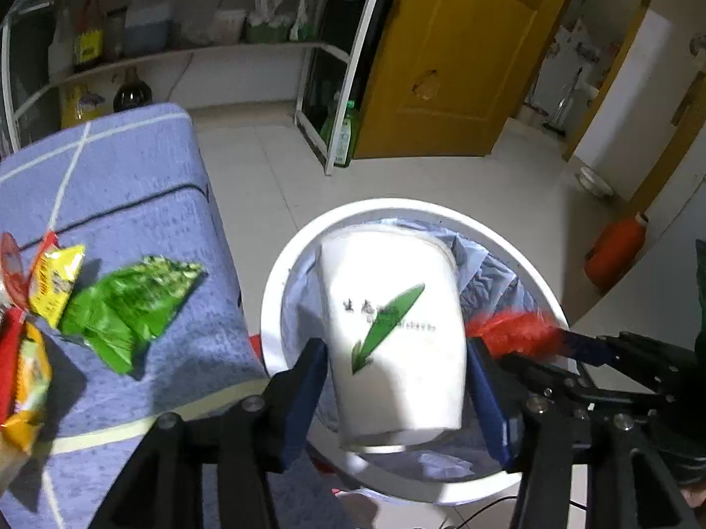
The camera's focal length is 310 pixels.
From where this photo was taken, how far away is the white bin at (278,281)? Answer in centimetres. Around 18.1 centimetres.
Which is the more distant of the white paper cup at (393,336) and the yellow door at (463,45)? The yellow door.
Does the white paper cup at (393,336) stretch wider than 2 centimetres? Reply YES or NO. YES.
